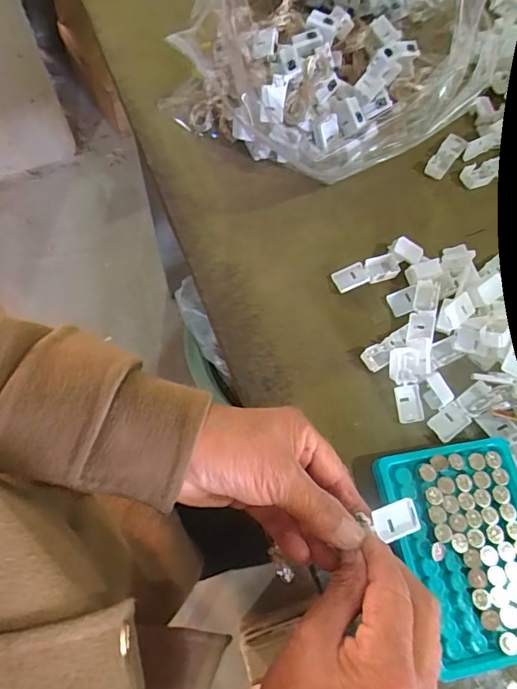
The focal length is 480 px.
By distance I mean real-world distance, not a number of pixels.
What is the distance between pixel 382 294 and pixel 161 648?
300 millimetres

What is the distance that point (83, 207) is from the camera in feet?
3.894

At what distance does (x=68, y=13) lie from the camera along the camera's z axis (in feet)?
3.494

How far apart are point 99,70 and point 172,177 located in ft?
3.074

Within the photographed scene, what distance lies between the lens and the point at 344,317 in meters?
0.380

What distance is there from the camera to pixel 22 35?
0.918 meters

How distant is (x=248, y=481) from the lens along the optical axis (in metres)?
0.256

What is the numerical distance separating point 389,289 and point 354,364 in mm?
72

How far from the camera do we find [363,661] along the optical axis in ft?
0.690

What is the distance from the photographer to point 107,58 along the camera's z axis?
0.463m

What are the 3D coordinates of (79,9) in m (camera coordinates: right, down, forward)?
(-0.382, -0.716, 1.022)

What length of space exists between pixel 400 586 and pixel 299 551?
0.201ft

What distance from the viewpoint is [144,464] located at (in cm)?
25.2

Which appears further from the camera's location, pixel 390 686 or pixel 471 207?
pixel 471 207

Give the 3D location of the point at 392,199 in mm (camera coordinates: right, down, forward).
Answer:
(120, -130, 429)

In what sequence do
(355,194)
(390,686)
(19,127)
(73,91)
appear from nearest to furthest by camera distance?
(390,686) → (355,194) → (19,127) → (73,91)

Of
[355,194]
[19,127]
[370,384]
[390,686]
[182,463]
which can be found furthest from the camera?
[19,127]

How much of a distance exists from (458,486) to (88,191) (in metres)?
1.163

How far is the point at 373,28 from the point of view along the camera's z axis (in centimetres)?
41.6

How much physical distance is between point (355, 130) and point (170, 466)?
1.034ft

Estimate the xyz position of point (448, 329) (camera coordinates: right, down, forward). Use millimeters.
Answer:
(143, -12, 361)

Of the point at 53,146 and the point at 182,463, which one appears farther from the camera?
the point at 53,146
